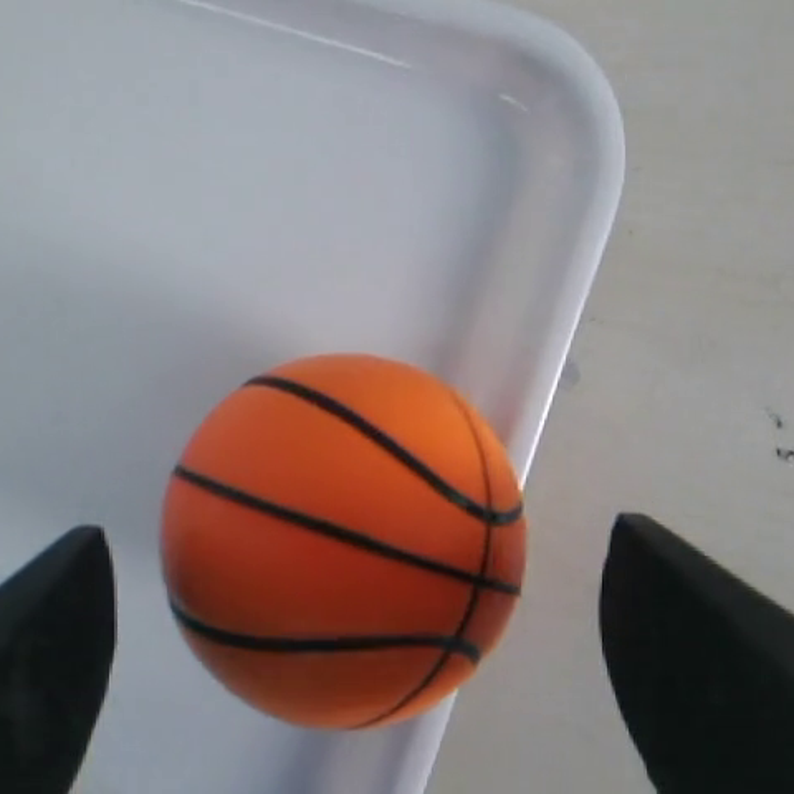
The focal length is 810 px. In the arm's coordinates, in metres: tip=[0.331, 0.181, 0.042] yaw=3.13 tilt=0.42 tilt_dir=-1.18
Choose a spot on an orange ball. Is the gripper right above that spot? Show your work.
Orange ball: pixel (344, 525)
Spot straight below the gripper: (354, 580)
Gap right in the image ~ 0.001 m
Gap up in the image ~ 0.010 m
Image right, in the arm's axes = (cos(yaw), sin(yaw)) = (cos(3.13), sin(3.13)) = (-1.000, 0.012)
Image up, in the arm's axes = (-sin(yaw), cos(yaw)) = (-0.012, -1.000)
Move = gap right * image right + gap up * image up = 0.001 * (-1.000, 0.012) + 0.010 * (-0.012, -1.000) = (-0.001, -0.010) m
New position = tip + move = (0.331, 0.181) + (-0.001, -0.010) = (0.330, 0.171) m
Length of the move = sqrt((-0.001)**2 + (-0.010)**2) = 0.010 m
Lined up (within 0.02 m)? 0.010 < 0.02, so yes
